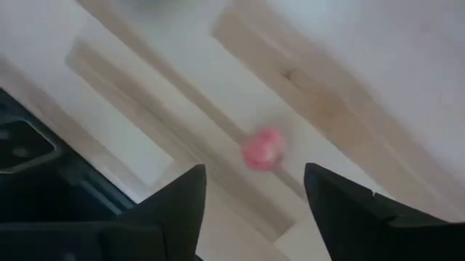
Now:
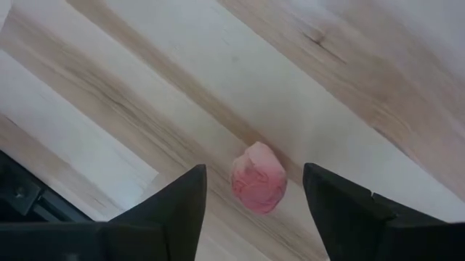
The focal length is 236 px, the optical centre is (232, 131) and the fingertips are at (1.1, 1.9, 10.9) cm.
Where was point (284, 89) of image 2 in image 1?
[264, 106]
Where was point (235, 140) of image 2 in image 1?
[231, 142]
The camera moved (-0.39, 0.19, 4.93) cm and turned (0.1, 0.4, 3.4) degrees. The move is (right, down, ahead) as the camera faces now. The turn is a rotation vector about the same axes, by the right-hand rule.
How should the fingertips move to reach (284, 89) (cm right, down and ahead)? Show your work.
Same point in image 1: (264, 106)
Lens distortion: small
Corrected for the turn = (264, 106) rotated by (-0.1, -0.4, -3.4) degrees = (261, 105)
Parallax in x = 261 - 284 = -23 px
Pixels from centre = 261 - 232 = 29 px
Depth = (focal length × move right - pixels from centre × move ahead) / parallax = (236 × (-0.39) - 29 × 4.93) / (-23) = (-92.04 - 142.97) / (-23) = -235.01 / (-23) = 10.2 cm
Right of the camera = (x - centre x) × depth / focal length = (284 - 232) × 10.2 / 236 = 2.2 cm
Down from the camera = (y - centre y) × depth / focal length = (89 - 131) × 10.2 / 236 = -1.8 cm
From the fingertips = (right, down, depth) - fingertips = (2.2, -1.8, 10.2) - (1.1, 1.9, 10.9) = (1.1, -3.7, -0.7) cm
Between the fingers? no
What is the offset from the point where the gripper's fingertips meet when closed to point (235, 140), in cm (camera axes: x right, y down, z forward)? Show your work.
Same point in image 1: (231, 142)
Lens distortion: small
Corrected for the turn = (231, 142) rotated by (-0.1, -0.4, -3.4) degrees = (230, 143)
Parallax in x = 230 - 235 = -5 px, too small to triangulate
Estimated depth ≈ 11.6 cm
Right of the camera = (x - centre x) × depth / focal length = (235 - 232) × 11.6 / 236 = 0.1 cm
Down from the camera = (y - centre y) × depth / focal length = (140 - 131) × 11.6 / 236 = 0.4 cm
From the fingertips = (right, down, depth) - fingertips = (0.1, 0.4, 11.6) - (1.1, 1.9, 10.9) = (-1.0, -1.5, 0.7) cm
Between the fingers? maybe
